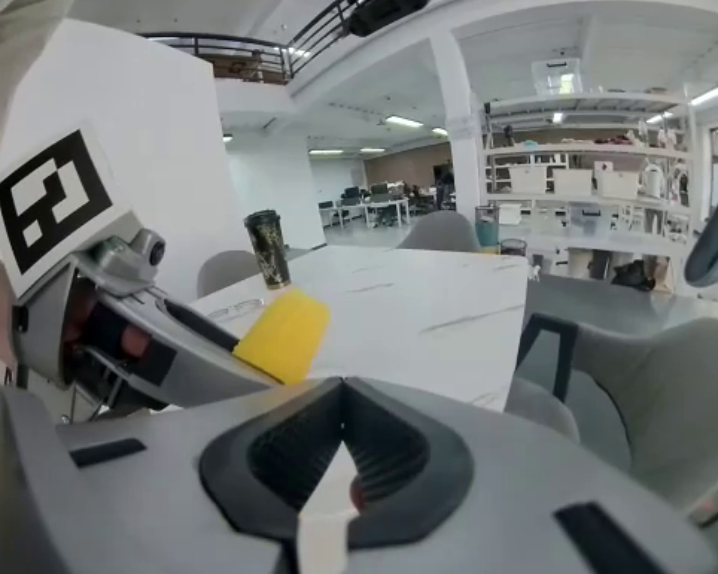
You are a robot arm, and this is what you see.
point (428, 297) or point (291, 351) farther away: point (428, 297)
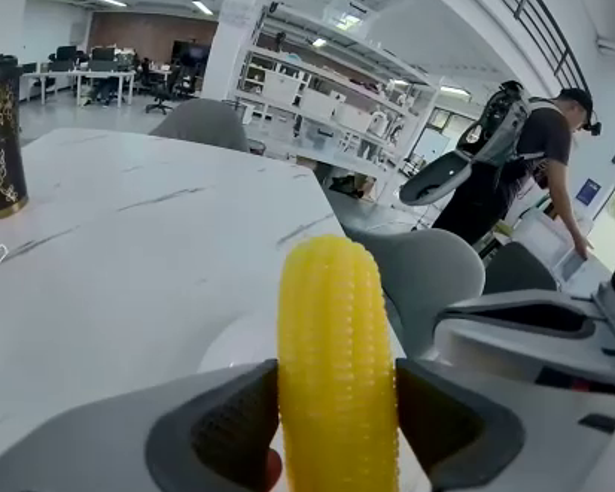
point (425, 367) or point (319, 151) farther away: point (319, 151)
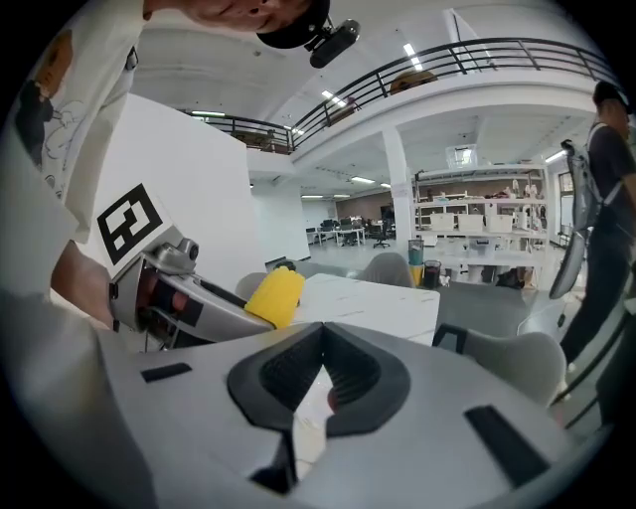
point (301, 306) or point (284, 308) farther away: point (301, 306)
